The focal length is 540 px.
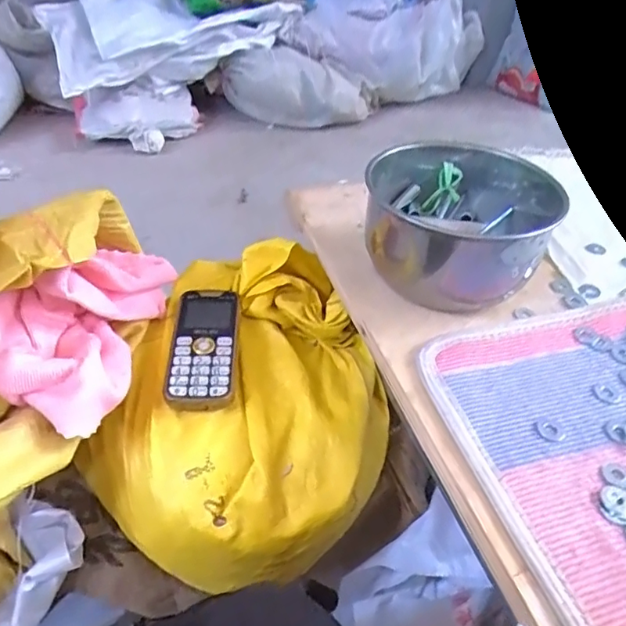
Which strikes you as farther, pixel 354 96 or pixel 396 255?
pixel 354 96

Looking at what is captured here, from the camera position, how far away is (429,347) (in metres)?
0.426

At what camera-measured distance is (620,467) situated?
0.353 metres

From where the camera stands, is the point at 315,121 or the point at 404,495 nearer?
the point at 404,495

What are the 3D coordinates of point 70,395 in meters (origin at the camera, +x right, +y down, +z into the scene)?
(-0.181, 0.062, 0.400)

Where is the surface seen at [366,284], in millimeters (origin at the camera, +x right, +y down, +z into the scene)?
(49, -26, 489)

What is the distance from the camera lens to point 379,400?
50.6 centimetres

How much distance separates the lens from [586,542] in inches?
12.29

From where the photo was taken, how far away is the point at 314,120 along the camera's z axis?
2.166m

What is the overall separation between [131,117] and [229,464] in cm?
190.4

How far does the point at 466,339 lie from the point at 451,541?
0.610 ft

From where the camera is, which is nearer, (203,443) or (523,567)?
(523,567)

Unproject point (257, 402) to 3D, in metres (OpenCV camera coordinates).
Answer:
(-0.048, 0.078, 0.467)

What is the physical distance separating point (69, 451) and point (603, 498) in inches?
14.75

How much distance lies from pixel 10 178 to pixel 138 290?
1.618 metres

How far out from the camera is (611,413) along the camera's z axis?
0.389m

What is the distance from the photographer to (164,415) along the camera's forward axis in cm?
44.9

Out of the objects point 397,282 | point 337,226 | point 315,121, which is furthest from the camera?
point 315,121

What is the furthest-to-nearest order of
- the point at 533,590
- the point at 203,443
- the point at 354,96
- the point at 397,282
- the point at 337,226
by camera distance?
the point at 354,96 → the point at 337,226 → the point at 397,282 → the point at 203,443 → the point at 533,590

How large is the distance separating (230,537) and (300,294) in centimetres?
24.1

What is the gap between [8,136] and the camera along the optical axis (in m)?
1.846

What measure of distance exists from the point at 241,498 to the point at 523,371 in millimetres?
240

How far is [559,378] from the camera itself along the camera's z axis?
0.413 metres
